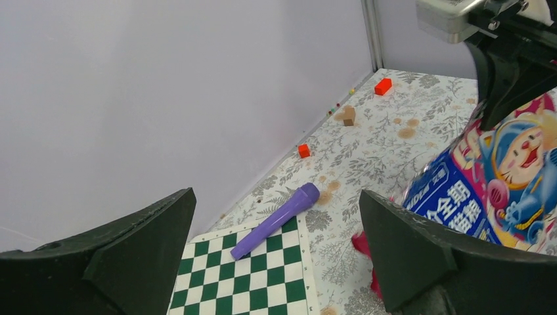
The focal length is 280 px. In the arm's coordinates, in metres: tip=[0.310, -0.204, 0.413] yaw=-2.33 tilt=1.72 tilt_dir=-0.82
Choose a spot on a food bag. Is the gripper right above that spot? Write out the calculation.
Food bag: pixel (482, 189)
Going straight down, the gripper lands: below the picture
Error right in the picture ~ 0.164 m
Error up in the picture ~ 0.103 m
Picture right, in the arm's axes = (cos(yaw), sin(yaw)) = (cos(-2.33), sin(-2.33)) = (-0.688, -0.725)
Picture up, in the arm's axes = (-sin(yaw), cos(yaw)) = (0.725, -0.688)
Move = error right * picture right + error up * picture up = 0.164 * (-0.688, -0.725) + 0.103 * (0.725, -0.688) = (-0.038, -0.190) m
Goal = tip + move = (0.310, -0.204) + (-0.038, -0.190) = (0.272, -0.394) m
Distance to move = sqrt((-0.038)**2 + (-0.190)**2) = 0.194 m
Lined up (within 0.02 m)? 0.194 >= 0.02, so no
